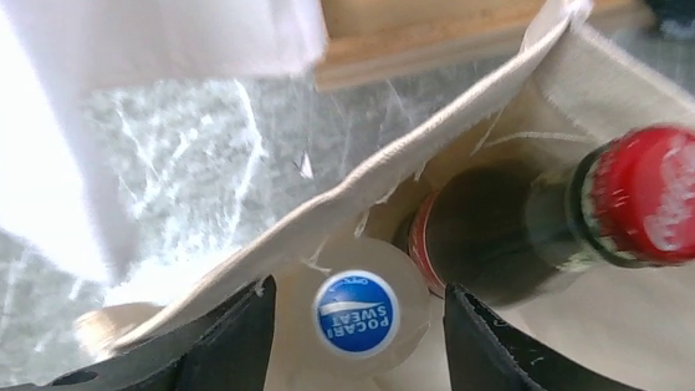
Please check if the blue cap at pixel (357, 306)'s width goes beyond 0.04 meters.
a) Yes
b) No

b

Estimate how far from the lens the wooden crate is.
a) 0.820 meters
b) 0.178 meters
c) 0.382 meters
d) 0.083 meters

c

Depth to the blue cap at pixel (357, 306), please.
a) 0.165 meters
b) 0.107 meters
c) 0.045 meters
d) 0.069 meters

a

